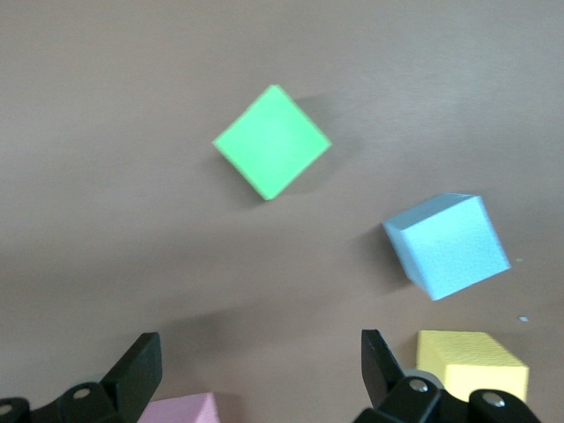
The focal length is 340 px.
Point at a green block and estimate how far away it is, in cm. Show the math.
Location: (270, 144)
Edge pixels: (240, 172), (303, 113)
Size in pixels = sqrt((303 - 240)^2 + (172 - 113)^2) = 86 px
Physical size ≈ 6.2 cm
Distance = focal length * physical size / size in pixels = 340 * 6.2 / 86 = 24.5 cm
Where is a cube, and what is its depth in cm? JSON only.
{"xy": [469, 361], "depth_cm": 26.7}
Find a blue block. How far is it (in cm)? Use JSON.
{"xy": [445, 241], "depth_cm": 24.9}
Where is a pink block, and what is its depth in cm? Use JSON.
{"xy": [192, 409], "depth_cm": 30.7}
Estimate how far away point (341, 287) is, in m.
0.315
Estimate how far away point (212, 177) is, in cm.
31.0
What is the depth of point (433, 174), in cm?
30.1
